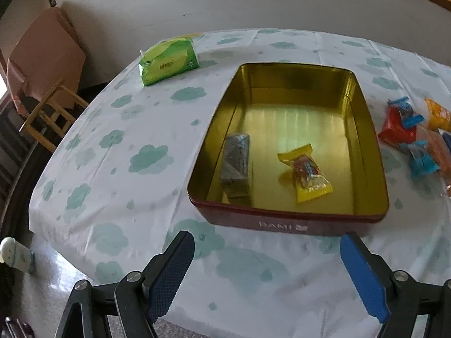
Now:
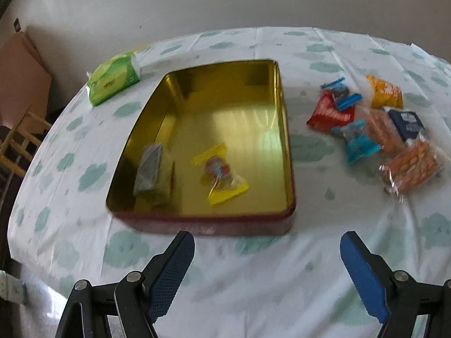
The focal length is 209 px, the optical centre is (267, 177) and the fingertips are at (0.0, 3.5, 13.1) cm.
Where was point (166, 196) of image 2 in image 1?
[249, 189]
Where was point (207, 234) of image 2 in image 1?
[295, 231]
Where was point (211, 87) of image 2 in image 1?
[283, 86]
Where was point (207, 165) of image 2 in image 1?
[296, 163]
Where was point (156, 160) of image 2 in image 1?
[243, 151]
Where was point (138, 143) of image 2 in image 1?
[215, 131]
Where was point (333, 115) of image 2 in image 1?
[400, 132]
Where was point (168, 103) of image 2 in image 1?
[239, 95]
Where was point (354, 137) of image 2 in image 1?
[420, 155]
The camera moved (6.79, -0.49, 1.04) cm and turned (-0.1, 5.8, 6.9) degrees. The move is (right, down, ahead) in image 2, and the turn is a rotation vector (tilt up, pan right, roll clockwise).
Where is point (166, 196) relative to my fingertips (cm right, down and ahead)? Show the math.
Same point in image 1: (249, 189)
Lens distortion: too large to triangulate
Depth by eye ≈ 20.0 cm
Right of the camera ≈ -10.5 cm
Down from the camera ≈ 2.0 cm
From the fingertips = (right, down, depth) - fingertips = (-10.5, 2.0, 20.0) - (0.0, 3.5, 13.1) = (-10.5, -1.5, 6.9) cm
Is that point where the fingertips would close? no
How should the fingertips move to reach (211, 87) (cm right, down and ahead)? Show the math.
Same point in image 1: (283, 86)
Lens distortion: too large to triangulate
Depth by eye ≈ 30.5 cm
Right of the camera ≈ -9.0 cm
Down from the camera ≈ -14.4 cm
From the fingertips = (right, down, depth) - fingertips = (-9.0, -14.4, 30.5) - (0.0, 3.5, 13.1) = (-9.0, -17.9, 17.4) cm
Is that point where the fingertips would close? no
